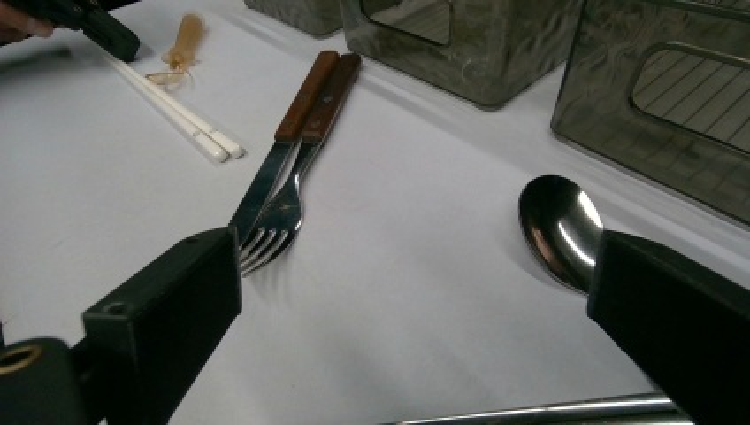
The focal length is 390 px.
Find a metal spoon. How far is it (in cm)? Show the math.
Position in the image: (559, 224)
Edges: (536, 252), (597, 212)
Apparent size = sqrt((597 - 536)^2 + (252 - 212)^2) = 73 px
Actual size ≈ 3.1 cm
Depth = focal length * actual size / apparent size = 390 * 3.1 / 73 = 16.6 cm
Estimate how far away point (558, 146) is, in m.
0.206
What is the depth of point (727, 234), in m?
0.158
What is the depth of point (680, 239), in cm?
15.9
